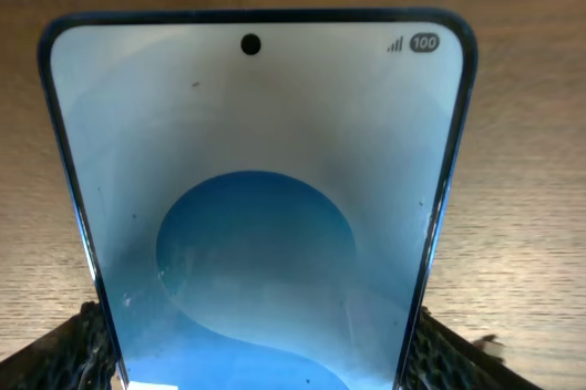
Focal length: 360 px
1. To aim at the phone at (259, 125), must I shift up or down in what my camera sees?
up
